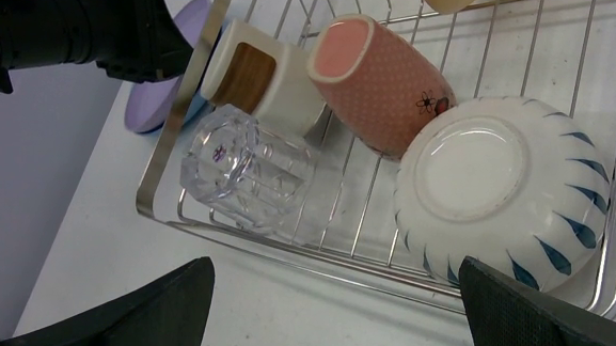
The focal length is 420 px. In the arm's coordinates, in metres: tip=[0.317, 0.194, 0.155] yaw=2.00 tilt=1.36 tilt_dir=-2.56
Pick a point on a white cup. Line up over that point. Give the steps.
White cup: pixel (285, 89)
Where the gripper would land: (472, 313)
Gap right in the picture ≈ -0.086 m
Gap up in the picture ≈ 0.156 m
Picture right, in the arm's axes = (cos(yaw), sin(yaw)) = (cos(2.00), sin(2.00)) = (-0.416, 0.909)
Picture up, in the arm's axes = (-sin(yaw), cos(yaw)) = (-0.909, -0.416)
Move = gap right * picture right + gap up * picture up = -0.086 * (-0.416, 0.909) + 0.156 * (-0.909, -0.416) = (-0.106, -0.143) m
Goal = tip + move = (0.317, 0.194) + (-0.106, -0.143) = (0.211, 0.051) m
Length of the move = sqrt((-0.106)^2 + (-0.143)^2) = 0.178 m
Lined up to begin with (within 0.02 m)? 0.178 >= 0.02, so no
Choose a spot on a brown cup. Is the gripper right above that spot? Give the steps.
Brown cup: pixel (254, 76)
Where the gripper would land: (472, 313)
Gap right in the picture ≈ -0.096 m
Gap up in the picture ≈ 0.160 m
Picture right, in the arm's axes = (cos(yaw), sin(yaw)) = (cos(2.00), sin(2.00)) = (-0.416, 0.909)
Picture up, in the arm's axes = (-sin(yaw), cos(yaw)) = (-0.909, -0.416)
Move = gap right * picture right + gap up * picture up = -0.096 * (-0.416, 0.909) + 0.160 * (-0.909, -0.416) = (-0.106, -0.154) m
Goal = tip + move = (0.317, 0.194) + (-0.106, -0.154) = (0.211, 0.040) m
Length of the move = sqrt((-0.106)^2 + (-0.154)^2) = 0.187 m
Lined up (within 0.02 m)? 0.187 >= 0.02, so no
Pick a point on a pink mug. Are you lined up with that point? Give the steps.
Pink mug: pixel (377, 80)
Where the gripper would land: (472, 313)
Gap right in the picture ≈ 0.000 m
Gap up in the picture ≈ 0.106 m
Picture right, in the arm's axes = (cos(yaw), sin(yaw)) = (cos(2.00), sin(2.00)) = (-0.416, 0.909)
Picture up, in the arm's axes = (-sin(yaw), cos(yaw)) = (-0.909, -0.416)
Move = gap right * picture right + gap up * picture up = 0.000 * (-0.416, 0.909) + 0.106 * (-0.909, -0.416) = (-0.096, -0.044) m
Goal = tip + move = (0.317, 0.194) + (-0.096, -0.044) = (0.221, 0.150) m
Length of the move = sqrt((-0.096)^2 + (-0.044)^2) = 0.106 m
Lined up (within 0.02 m)? 0.106 >= 0.02, so no
